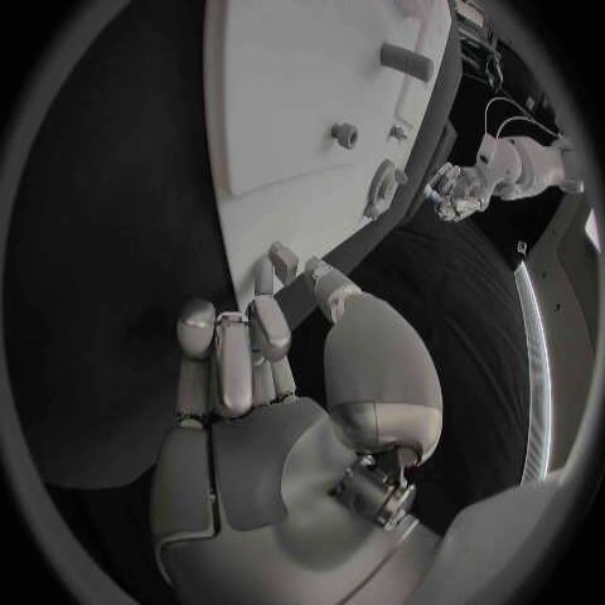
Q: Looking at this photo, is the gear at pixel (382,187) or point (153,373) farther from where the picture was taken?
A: the gear at pixel (382,187)
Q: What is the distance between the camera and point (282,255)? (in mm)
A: 127 millimeters
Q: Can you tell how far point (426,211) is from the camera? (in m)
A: 1.226 meters
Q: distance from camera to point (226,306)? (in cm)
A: 14.5 centimeters
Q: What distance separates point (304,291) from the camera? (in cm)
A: 26.7 centimeters
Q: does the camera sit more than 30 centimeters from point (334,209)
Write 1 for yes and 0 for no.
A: 0
